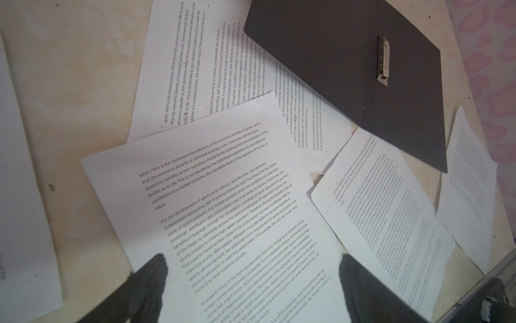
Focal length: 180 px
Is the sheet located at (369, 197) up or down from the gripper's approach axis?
You'd move down.

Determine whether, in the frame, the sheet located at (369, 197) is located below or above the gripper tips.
In the frame, the sheet located at (369, 197) is above the gripper tips.

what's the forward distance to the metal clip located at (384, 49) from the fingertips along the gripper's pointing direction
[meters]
0.332 meters.

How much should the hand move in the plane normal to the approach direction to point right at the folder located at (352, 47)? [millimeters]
Move 183 millimeters right and 113 millimeters up.

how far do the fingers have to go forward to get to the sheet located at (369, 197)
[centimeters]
Estimated 16.3 centimeters.

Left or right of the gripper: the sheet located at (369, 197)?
From what I can see, right.

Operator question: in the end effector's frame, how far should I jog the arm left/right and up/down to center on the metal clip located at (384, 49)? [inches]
Go 10.2 inches right and 4.4 inches up.

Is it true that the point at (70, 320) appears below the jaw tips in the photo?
Yes.

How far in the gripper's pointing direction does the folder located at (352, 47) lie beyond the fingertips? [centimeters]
Close to 30.7 centimeters.

